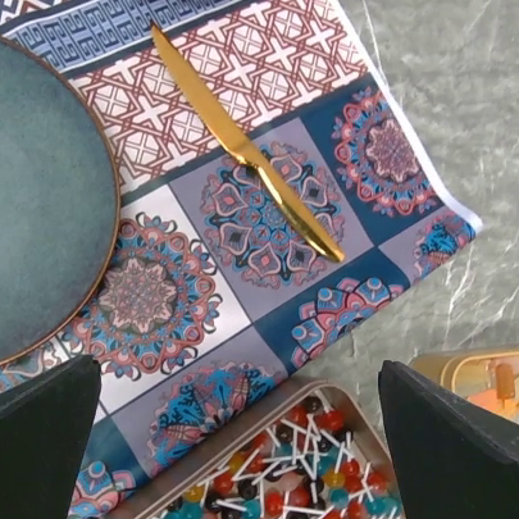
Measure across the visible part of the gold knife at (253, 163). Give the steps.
Actual span ≈ 20.2 cm
Edges: (153, 41), (332, 259)
Span in pixels = √((332 − 153)² + (259 − 41)²) = 282 px
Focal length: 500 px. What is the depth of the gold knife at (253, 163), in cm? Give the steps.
Depth = focal length × actual span ÷ span in pixels = 500 × 20.2 ÷ 282 = 35.8 cm
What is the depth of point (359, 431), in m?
0.35
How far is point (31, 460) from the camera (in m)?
0.11
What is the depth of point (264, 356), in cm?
35.4
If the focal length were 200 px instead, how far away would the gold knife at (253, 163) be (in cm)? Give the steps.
Depth = focal length × actual span ÷ span in pixels = 200 × 20.2 ÷ 282 = 14.3 cm
